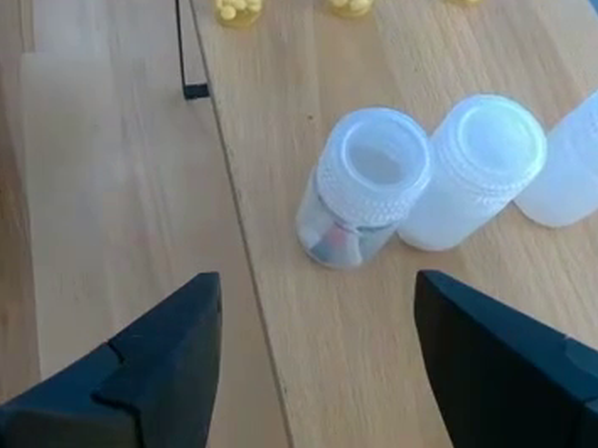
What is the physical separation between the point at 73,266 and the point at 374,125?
248 millimetres

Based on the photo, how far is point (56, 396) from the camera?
0.060m

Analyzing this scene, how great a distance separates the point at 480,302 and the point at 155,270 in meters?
0.280

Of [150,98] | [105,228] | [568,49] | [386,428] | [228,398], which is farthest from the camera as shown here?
[150,98]

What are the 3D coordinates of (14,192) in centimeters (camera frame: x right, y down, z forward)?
(-18.6, -2.0, 34.7)

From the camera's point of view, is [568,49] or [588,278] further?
[568,49]

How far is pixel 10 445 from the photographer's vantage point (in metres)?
0.035

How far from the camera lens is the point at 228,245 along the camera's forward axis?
35.8cm

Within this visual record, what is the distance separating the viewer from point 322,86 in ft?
0.771

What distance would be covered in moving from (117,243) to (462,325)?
0.972 feet

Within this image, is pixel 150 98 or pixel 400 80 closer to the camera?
pixel 400 80

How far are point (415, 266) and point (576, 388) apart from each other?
0.488 feet

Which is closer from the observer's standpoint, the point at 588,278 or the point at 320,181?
the point at 320,181

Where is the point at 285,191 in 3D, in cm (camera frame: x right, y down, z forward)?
(-0.6, -1.3, 21.4)

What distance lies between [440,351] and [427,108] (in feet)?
0.538

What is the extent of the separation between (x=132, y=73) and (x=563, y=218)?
0.305 m

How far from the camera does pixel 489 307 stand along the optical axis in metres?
0.089

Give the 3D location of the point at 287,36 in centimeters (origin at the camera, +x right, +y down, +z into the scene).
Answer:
(-0.5, -8.4, 24.2)

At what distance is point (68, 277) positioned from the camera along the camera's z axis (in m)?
0.334

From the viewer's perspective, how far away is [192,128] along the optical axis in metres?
0.384

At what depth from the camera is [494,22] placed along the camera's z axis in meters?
0.263

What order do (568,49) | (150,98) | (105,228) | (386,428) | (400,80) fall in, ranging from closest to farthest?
1. (386,428)
2. (400,80)
3. (568,49)
4. (105,228)
5. (150,98)

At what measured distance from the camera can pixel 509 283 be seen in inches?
8.50
